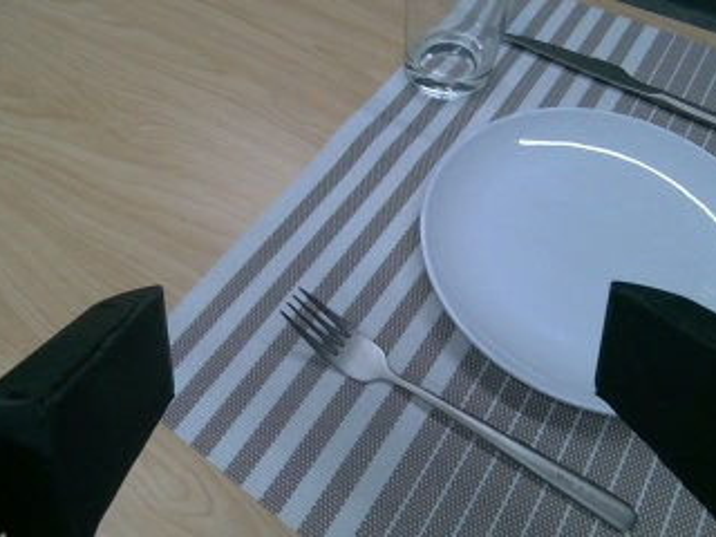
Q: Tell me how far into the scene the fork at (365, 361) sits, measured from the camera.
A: It's about 261 millimeters away.
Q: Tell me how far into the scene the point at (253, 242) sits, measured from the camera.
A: It's about 300 millimeters away.
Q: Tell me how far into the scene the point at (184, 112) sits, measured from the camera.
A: It's about 354 millimeters away.
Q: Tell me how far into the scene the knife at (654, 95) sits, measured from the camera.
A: It's about 349 millimeters away.
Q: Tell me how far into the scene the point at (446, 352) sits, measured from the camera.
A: It's about 266 millimeters away.
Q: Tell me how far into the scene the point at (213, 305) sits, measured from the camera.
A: It's about 280 millimeters away.
